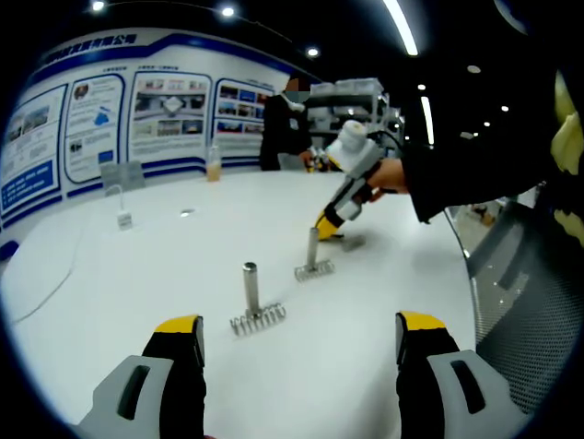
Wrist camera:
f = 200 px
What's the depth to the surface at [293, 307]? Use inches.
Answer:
Maybe 7.3 in.
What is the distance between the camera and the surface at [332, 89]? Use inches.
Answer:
The surface at [332, 89] sits about 88.7 in away.
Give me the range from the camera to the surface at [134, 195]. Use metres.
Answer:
Estimated at 0.618 m.
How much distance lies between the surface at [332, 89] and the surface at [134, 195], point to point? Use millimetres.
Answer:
About 2655 mm apart.
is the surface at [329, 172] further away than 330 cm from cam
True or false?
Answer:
False.
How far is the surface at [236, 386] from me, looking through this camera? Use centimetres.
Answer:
The camera is 9.7 cm from the surface at [236, 386].
